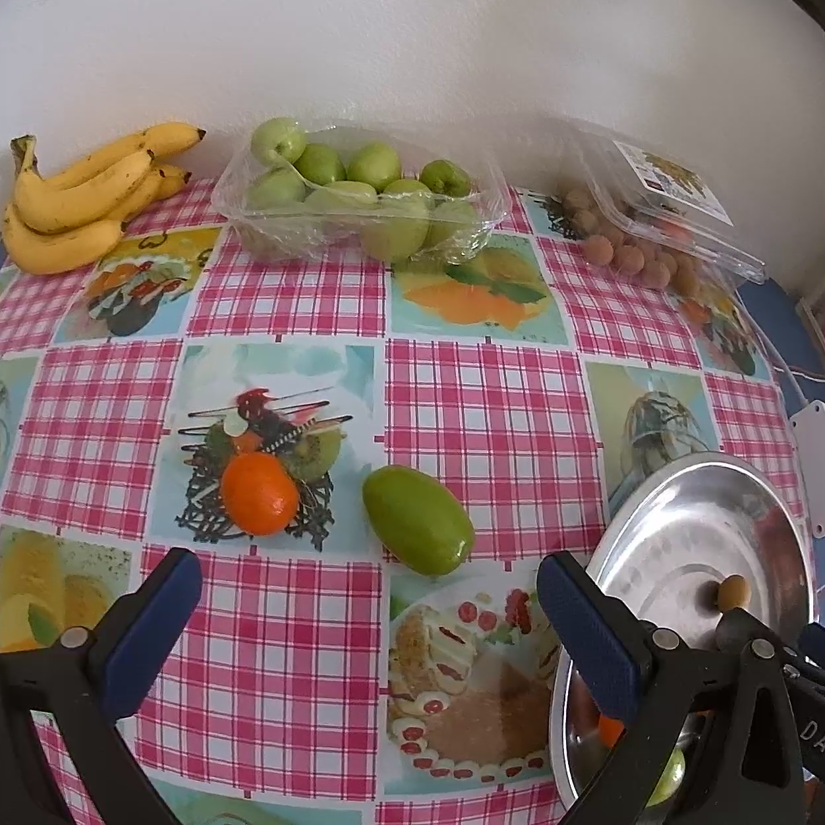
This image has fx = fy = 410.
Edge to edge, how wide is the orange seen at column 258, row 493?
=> about 32 mm
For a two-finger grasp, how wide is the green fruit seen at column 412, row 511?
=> about 35 mm
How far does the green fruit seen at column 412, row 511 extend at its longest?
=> about 55 mm
